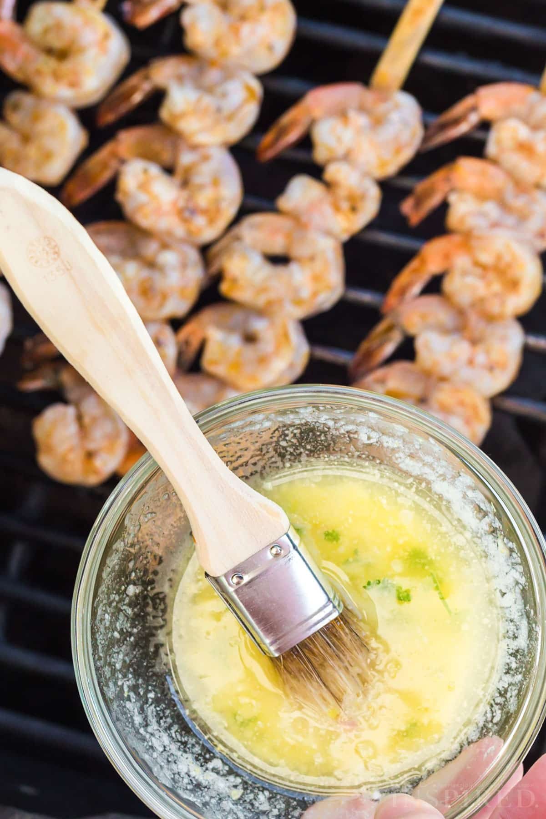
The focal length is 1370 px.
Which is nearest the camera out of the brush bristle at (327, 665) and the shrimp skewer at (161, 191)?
the brush bristle
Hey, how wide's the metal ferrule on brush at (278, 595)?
about 0.031 m
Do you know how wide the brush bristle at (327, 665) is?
about 0.030 m
